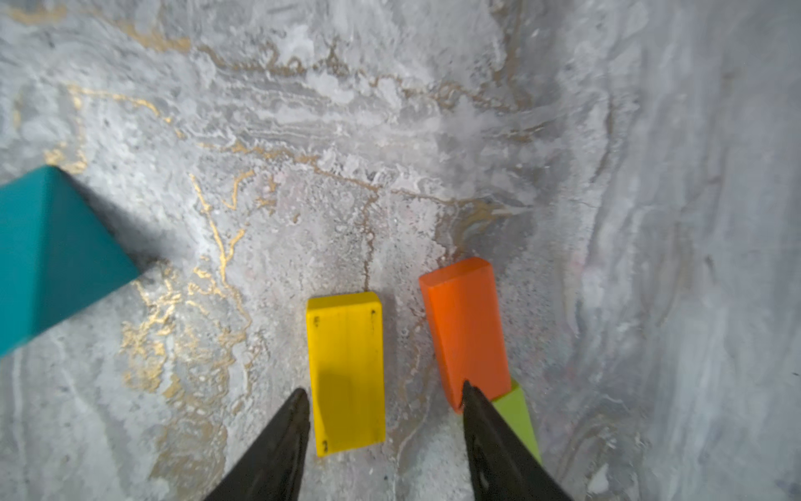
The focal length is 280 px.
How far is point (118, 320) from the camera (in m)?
0.10
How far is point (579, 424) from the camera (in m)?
0.18
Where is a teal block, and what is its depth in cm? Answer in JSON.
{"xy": [65, 263], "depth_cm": 7.5}
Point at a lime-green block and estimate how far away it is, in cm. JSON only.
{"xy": [510, 404], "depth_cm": 13.1}
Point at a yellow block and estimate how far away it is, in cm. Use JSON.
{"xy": [343, 319], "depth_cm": 10.6}
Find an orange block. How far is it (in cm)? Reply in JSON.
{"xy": [460, 296], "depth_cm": 11.5}
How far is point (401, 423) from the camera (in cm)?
14.0
